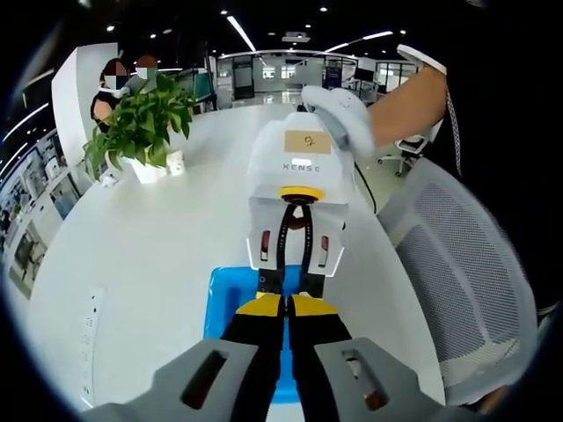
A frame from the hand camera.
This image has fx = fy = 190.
1. I'd like the distance from the camera to the point at <217, 125>. No need to be exact. Tell me briefly.
That's 96 cm.
2. which is nearer, the point at <237, 99> or the point at <282, 208>
Tell me briefly.
It looks like the point at <282, 208> is nearer.
3. Is the point at <312, 105> at a shallower depth than the point at <395, 337>? Reply YES or NO.
YES
4. How far is the point at <246, 151> from where the picture was taken? No need to be exact. Tell me briefly.
62 cm or so.
